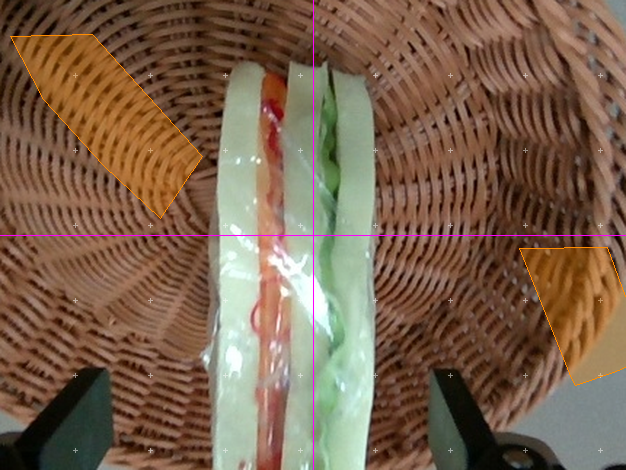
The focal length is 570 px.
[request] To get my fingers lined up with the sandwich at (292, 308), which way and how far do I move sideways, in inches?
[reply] right by 0.2 in
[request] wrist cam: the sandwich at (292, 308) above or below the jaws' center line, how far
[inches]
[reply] up by 0.7 in
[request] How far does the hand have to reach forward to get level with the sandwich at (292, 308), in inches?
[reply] approximately 0.4 in
